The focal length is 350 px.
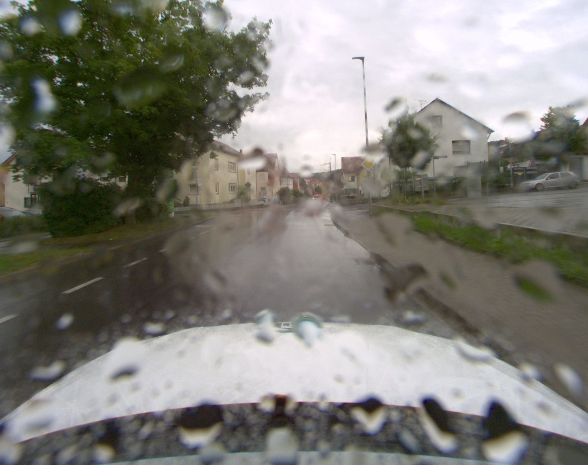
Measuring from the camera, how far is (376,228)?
12910 millimetres

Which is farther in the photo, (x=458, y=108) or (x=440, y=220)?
(x=458, y=108)

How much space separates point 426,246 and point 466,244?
95cm

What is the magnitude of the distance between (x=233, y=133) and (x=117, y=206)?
712 centimetres

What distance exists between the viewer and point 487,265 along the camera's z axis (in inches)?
253

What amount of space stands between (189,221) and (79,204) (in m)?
6.30

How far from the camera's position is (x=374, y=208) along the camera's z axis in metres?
18.2

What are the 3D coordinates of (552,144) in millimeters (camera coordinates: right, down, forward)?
(36222, -12276, 48764)

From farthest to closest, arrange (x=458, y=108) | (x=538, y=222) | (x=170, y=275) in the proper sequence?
(x=458, y=108) > (x=538, y=222) > (x=170, y=275)

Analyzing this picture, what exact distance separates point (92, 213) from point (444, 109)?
115 ft

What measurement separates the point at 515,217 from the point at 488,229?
4.51 ft

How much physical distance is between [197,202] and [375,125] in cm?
2607

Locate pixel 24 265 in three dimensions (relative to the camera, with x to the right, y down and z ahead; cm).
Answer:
(-542, 63, 699)

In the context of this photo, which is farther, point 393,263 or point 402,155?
point 402,155

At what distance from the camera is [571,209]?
10.6 meters

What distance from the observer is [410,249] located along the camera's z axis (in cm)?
844

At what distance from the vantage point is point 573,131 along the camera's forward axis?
151 ft

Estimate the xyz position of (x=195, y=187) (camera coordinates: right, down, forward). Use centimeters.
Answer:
(-1129, -516, 3890)

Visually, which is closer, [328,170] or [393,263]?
[393,263]

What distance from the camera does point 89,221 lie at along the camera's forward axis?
12.7 metres

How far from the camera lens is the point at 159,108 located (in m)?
12.4

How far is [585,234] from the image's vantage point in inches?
238

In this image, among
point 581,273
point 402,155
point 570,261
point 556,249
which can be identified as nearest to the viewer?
point 581,273
